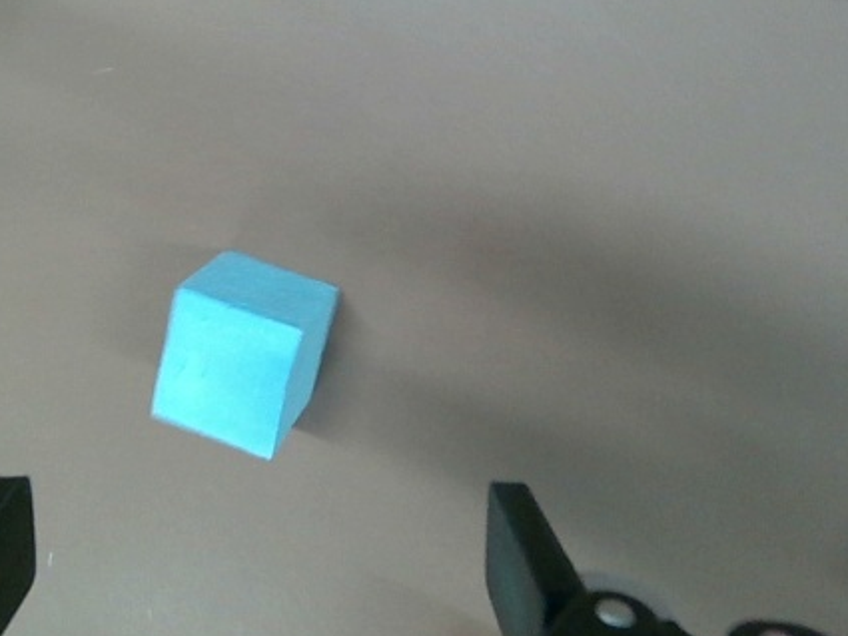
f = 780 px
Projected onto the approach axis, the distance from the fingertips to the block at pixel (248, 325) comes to 0.16 m.
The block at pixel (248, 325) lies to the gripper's left.
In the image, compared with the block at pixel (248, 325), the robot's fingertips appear lower.
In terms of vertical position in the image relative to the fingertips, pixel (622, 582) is further down.
